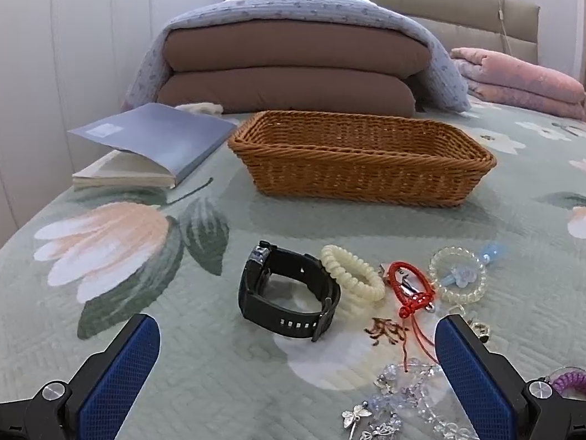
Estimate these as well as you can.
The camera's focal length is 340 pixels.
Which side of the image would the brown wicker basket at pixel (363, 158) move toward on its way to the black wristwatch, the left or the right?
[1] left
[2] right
1
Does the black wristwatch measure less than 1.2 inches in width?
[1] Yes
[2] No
2
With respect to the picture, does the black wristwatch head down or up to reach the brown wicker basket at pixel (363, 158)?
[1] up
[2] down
1
